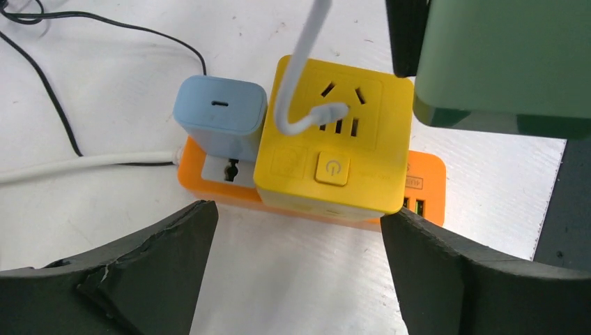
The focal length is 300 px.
**Counting pixel rows from the top of the image, which of the orange power strip at (426, 183) or the blue charger at (221, 115) has the higher row index?**
the orange power strip

**To nudge the orange power strip at (426, 183) with the gripper, which way should the gripper head, left or right, from the camera's view?**
right

**If the yellow socket cube at (334, 139) and the orange power strip at (426, 183) were swept rightward together in the camera's view, which of the yellow socket cube at (334, 139) or the orange power strip at (426, 183) would be at the back, liable to be bumped from behind?**
the yellow socket cube

**If a robot asked for the rightmost of the blue charger at (221, 115) and the yellow socket cube at (334, 139) picked the blue charger at (221, 115), did it make a mistake?**
yes

